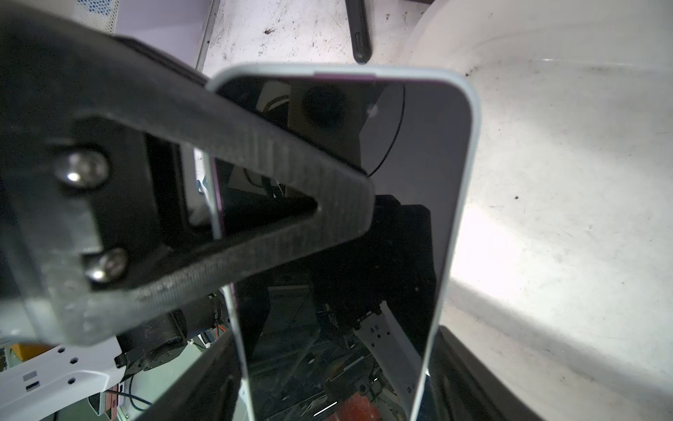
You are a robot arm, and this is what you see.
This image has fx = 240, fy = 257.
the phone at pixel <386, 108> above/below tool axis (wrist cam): up: 3.2 inches
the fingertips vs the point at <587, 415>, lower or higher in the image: higher
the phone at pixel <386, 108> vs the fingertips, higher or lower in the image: higher
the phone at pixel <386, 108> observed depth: 2.5 inches
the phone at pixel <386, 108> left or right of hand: right
